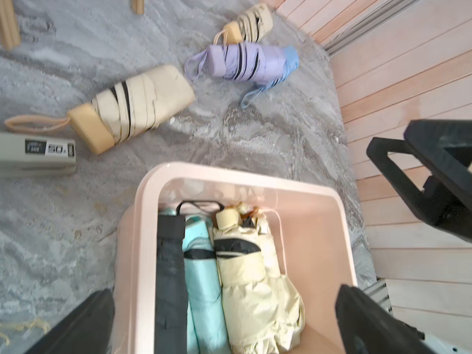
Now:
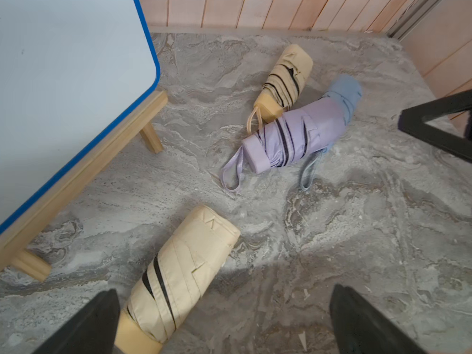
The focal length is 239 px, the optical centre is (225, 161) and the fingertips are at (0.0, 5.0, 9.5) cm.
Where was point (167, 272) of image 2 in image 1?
[132, 90]
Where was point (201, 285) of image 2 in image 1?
[157, 115]
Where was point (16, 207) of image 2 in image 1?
out of view
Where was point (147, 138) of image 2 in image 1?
out of view
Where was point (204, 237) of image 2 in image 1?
[167, 83]
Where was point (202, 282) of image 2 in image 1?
[158, 114]
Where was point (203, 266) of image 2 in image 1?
[162, 102]
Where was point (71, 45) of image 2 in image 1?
out of view
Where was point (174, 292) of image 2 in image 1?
[135, 107]
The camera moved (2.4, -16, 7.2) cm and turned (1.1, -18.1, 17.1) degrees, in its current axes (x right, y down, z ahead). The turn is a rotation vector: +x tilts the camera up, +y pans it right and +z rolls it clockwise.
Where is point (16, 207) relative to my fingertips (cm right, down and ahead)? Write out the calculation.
In image 1: out of view, so can't triangulate
Depth by eye: about 18.6 cm
Right of the camera: about -16.2 cm
Down from the camera: about 3.3 cm
From the fingertips = (right, down, depth) - fingertips = (-16.2, 3.3, 18.6) - (0.0, 5.0, 9.5) = (-16.2, -1.7, 9.1) cm
Between the fingers? no
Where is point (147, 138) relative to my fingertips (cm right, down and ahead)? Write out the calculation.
In image 1: out of view, so can't triangulate
Depth by eye: about 30.0 cm
Right of the camera = (x - centre x) * depth / focal length = (147 - 225) * 30.0 / 239 = -9.8 cm
Down from the camera = (y - centre y) * depth / focal length = (138 - 161) * 30.0 / 239 = -2.9 cm
From the fingertips = (right, down, depth) - fingertips = (-9.8, -2.9, 30.0) - (0.0, 5.0, 9.5) = (-9.8, -7.9, 20.5) cm
Between the fingers? no
